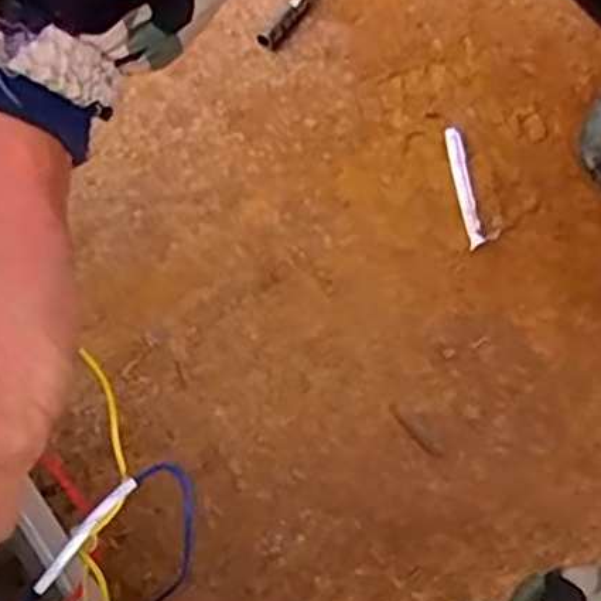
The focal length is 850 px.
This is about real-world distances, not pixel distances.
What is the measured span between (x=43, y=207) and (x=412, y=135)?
0.41 m

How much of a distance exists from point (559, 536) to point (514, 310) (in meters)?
0.15

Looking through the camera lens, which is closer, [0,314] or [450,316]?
[0,314]

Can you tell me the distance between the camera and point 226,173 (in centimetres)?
60.6

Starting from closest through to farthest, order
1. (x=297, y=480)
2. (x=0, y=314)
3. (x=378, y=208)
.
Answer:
(x=0, y=314), (x=297, y=480), (x=378, y=208)

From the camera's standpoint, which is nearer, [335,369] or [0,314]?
[0,314]

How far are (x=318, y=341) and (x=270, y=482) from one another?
0.10m

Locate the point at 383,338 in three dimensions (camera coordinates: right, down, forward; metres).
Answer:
(0.053, 0.024, 0.537)

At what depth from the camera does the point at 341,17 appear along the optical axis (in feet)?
2.17

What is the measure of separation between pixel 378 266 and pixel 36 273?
13.64 inches

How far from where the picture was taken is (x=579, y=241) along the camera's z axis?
1.824 ft

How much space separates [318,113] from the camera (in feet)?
2.04

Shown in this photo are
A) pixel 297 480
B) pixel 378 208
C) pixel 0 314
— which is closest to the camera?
pixel 0 314

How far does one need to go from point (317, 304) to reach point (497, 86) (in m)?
0.22

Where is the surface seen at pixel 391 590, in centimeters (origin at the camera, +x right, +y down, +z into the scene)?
(5.1, 16.4, 46.6)

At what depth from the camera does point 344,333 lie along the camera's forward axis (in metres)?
0.54

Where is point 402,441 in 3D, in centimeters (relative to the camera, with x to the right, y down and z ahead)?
(6.2, 8.6, 50.5)

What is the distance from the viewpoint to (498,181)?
58.2 cm

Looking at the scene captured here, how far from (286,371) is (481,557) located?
6.45 inches

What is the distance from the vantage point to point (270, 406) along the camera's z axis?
0.52 metres

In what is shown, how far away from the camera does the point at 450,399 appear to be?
1.691 feet

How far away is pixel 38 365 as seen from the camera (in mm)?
239

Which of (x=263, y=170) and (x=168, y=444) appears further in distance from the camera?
(x=263, y=170)
